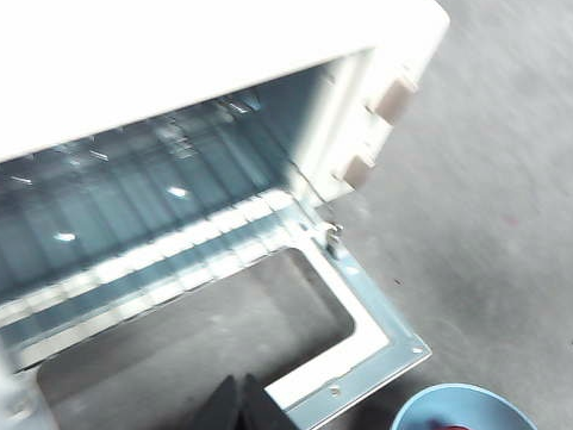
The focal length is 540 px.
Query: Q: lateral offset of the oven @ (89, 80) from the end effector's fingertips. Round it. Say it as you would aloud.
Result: left by seven centimetres
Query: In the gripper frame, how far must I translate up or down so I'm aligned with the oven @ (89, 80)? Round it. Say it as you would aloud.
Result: up by six centimetres
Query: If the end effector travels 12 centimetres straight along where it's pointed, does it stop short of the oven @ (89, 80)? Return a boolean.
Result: true
